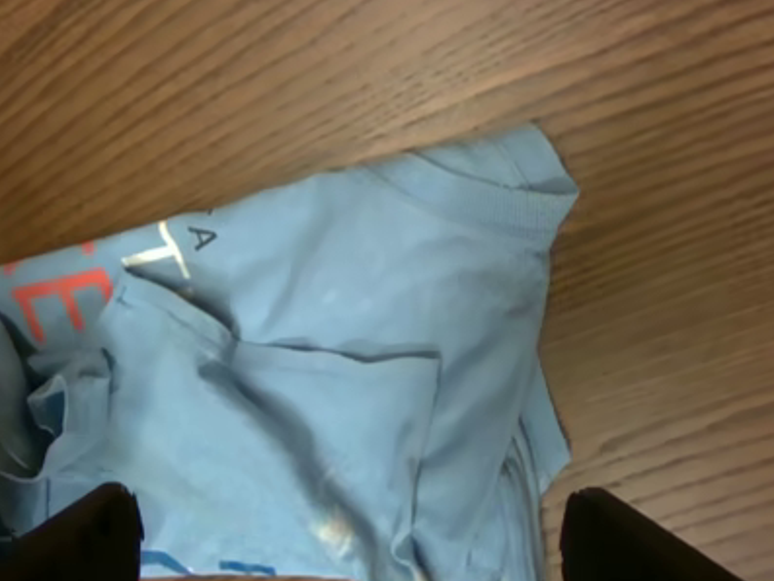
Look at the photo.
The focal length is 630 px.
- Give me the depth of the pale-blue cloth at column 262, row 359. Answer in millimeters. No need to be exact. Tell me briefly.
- About 297 mm from the camera.
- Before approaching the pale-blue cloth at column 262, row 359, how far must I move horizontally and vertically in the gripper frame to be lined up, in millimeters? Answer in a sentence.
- Move 42 mm to the left and 83 mm down.
